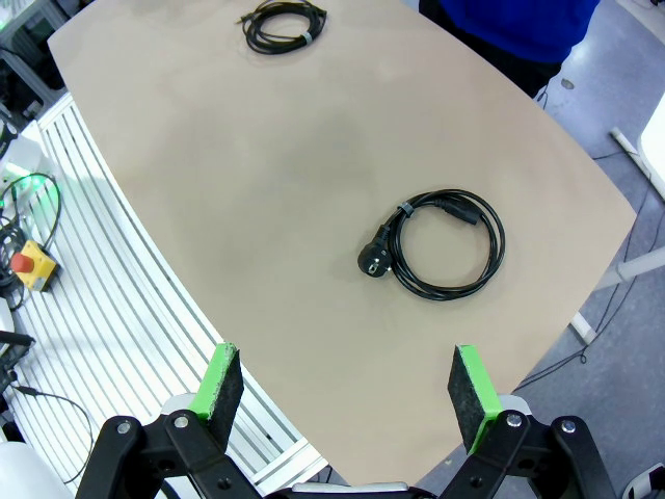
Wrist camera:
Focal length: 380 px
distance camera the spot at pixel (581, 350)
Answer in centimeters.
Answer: ~126.1 cm
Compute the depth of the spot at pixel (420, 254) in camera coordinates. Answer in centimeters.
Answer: ~47.1 cm
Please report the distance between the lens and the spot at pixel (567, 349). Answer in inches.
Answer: ~49.9 in
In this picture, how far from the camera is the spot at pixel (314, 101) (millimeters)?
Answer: ~534 mm
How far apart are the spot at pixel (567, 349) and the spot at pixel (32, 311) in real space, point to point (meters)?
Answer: ~1.721 m
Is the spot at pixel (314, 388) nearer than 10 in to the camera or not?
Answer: no
